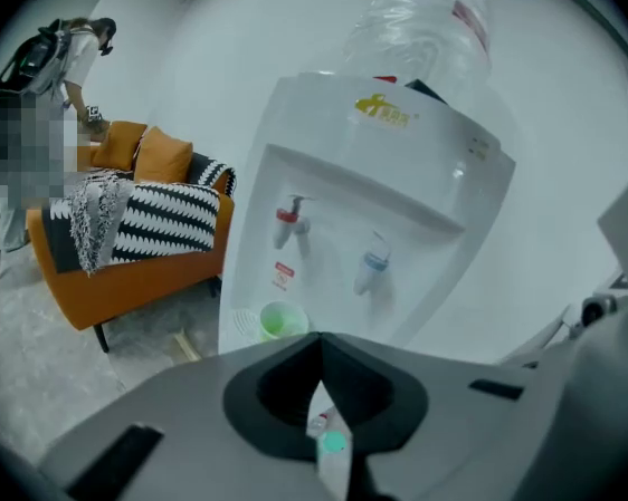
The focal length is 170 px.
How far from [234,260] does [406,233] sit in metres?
0.249

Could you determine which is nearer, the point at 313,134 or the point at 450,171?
the point at 450,171

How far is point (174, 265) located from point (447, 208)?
28.29 inches

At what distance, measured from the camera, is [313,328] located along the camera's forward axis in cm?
26.6

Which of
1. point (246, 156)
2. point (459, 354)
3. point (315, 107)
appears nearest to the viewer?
point (315, 107)

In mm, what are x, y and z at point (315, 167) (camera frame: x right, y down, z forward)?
(1, -96, 183)

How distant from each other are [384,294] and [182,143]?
2.907ft

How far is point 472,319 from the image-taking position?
1.184 ft

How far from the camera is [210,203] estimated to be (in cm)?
53.3

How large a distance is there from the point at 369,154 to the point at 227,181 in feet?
2.198

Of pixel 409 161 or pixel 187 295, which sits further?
pixel 187 295

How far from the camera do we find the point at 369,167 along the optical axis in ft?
0.497

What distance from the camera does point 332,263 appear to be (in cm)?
22.6

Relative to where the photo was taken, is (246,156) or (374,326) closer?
(374,326)

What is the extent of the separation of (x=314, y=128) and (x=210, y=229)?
0.537 m

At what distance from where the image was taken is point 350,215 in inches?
7.64

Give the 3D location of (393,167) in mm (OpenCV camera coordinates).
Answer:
(76, -80, 143)

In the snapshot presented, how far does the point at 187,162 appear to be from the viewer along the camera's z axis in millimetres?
573

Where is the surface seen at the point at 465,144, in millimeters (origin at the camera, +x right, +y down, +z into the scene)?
(144, -103, 111)

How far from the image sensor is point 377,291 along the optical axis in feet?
0.674

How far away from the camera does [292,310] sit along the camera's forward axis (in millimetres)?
264

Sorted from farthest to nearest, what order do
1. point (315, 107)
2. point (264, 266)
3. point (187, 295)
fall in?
point (187, 295) > point (264, 266) > point (315, 107)

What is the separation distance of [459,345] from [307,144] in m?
0.649
